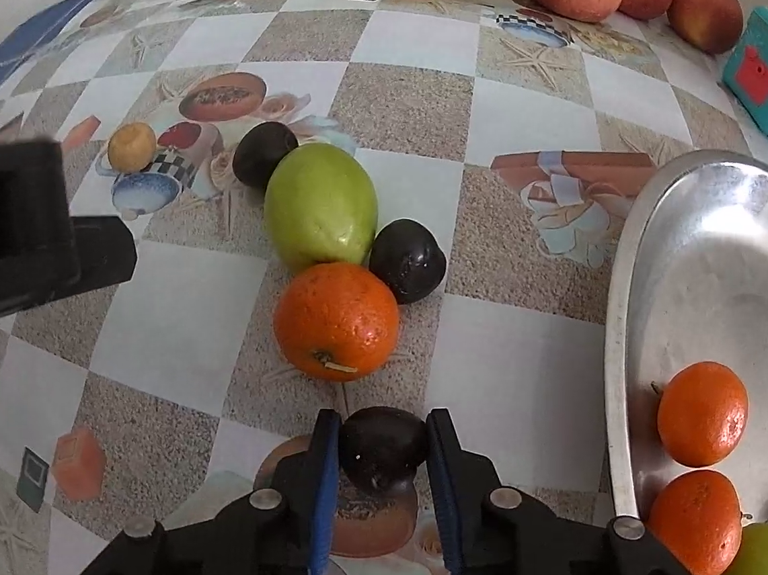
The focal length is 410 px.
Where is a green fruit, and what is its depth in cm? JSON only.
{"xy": [319, 195], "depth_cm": 12.3}
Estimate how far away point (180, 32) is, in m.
0.222
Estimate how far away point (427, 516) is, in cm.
12.1
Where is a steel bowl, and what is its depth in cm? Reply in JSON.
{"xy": [730, 268], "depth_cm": 14.6}
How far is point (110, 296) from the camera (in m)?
0.152
